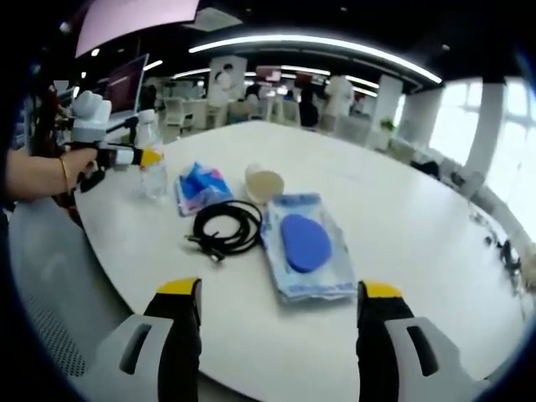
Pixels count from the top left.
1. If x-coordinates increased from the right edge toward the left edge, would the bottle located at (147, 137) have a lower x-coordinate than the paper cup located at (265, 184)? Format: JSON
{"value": "no"}
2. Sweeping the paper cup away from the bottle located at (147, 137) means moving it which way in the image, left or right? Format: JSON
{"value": "right"}
